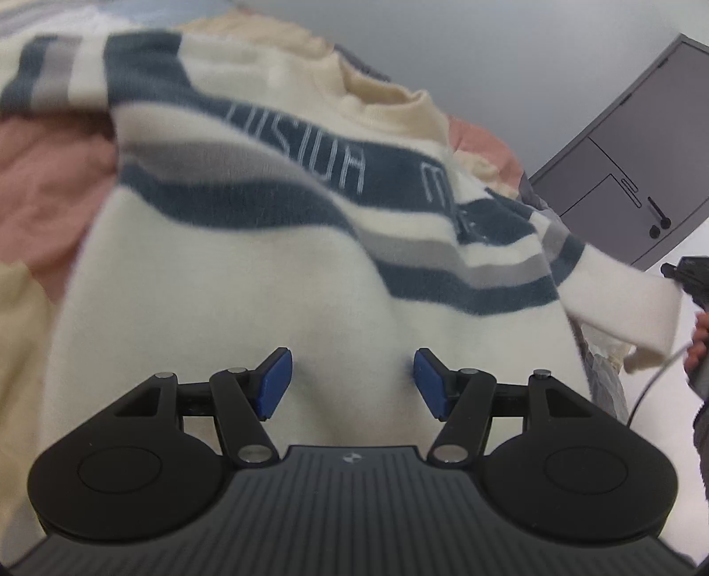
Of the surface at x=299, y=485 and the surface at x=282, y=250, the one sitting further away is the surface at x=282, y=250.
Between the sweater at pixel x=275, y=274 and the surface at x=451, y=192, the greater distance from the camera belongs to the surface at x=451, y=192.
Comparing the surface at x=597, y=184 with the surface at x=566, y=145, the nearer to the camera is the surface at x=597, y=184.
